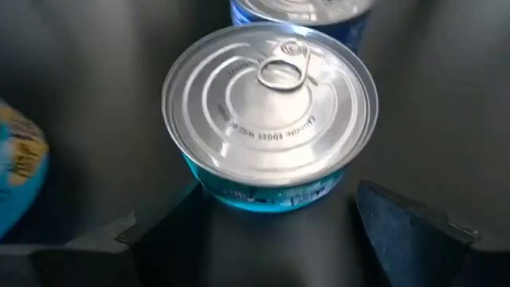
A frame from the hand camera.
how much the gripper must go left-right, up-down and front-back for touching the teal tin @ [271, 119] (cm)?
0.5 left, 3.4 up and 1.0 back
